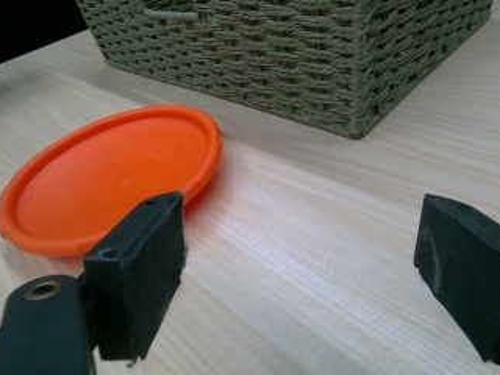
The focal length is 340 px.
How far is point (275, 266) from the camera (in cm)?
16.9
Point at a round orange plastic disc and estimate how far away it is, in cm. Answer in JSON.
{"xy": [144, 153], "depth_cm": 25.7}
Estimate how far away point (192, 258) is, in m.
0.18
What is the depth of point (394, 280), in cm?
15.3
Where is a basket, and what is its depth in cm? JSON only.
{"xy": [319, 61], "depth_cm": 21.8}
